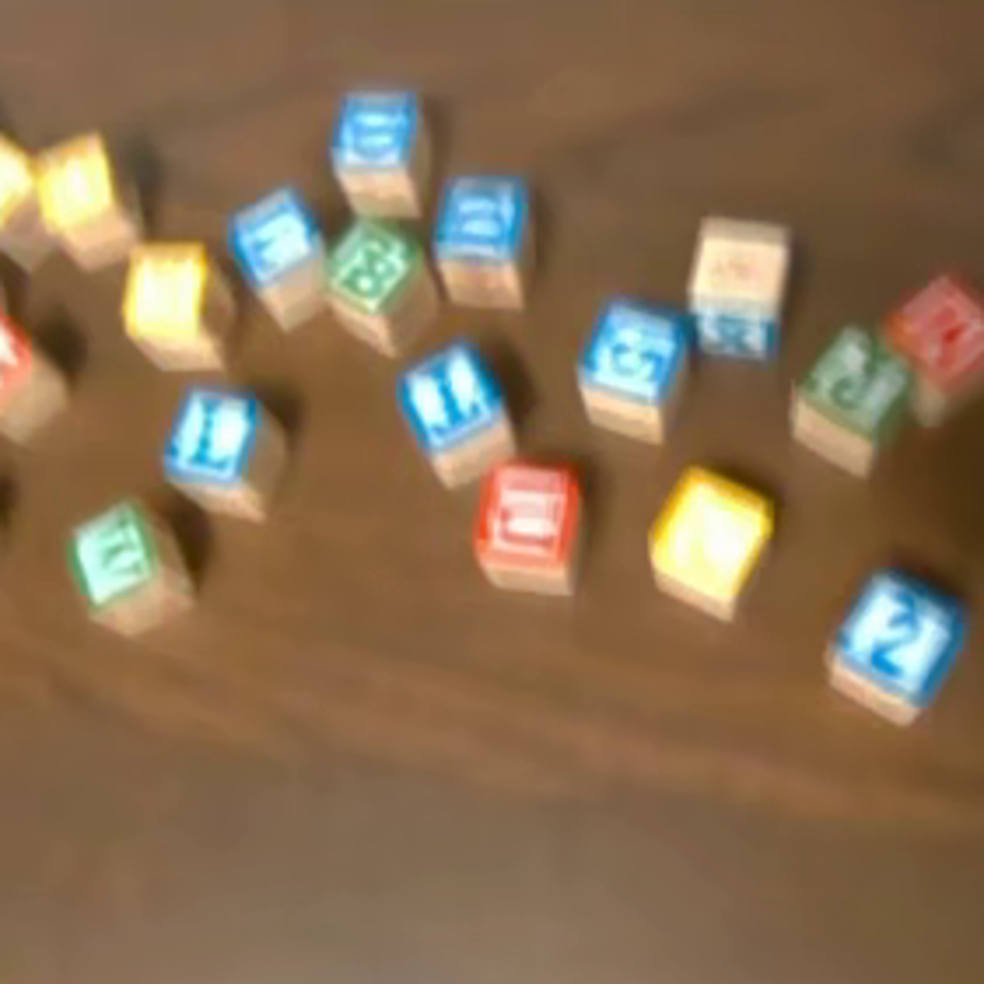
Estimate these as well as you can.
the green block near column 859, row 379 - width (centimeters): 3
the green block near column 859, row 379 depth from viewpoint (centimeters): 38
